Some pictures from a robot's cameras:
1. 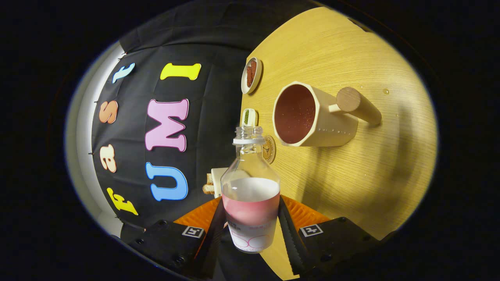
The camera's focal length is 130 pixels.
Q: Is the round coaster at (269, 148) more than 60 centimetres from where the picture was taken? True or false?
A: false
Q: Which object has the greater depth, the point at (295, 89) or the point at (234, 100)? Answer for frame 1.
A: the point at (234, 100)
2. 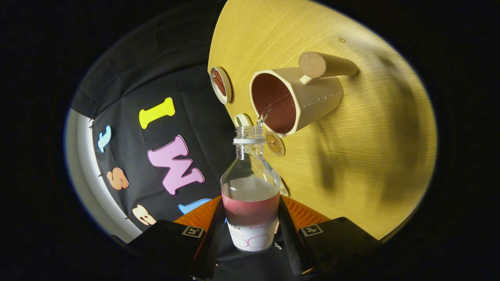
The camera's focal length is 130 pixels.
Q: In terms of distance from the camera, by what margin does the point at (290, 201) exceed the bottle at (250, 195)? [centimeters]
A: 2.3 centimetres
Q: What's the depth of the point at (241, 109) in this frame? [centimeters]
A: 52.1 centimetres
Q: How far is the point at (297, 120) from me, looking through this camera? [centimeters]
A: 10.7 centimetres
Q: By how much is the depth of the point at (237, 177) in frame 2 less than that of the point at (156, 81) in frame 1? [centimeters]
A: 48.3 centimetres
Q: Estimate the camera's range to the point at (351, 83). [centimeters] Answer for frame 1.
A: 14.6 centimetres
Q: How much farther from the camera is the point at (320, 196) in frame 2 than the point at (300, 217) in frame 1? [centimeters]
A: 22.2 centimetres
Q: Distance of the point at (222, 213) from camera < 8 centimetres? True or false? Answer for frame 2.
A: false
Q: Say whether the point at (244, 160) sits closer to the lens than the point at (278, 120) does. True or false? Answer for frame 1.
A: true
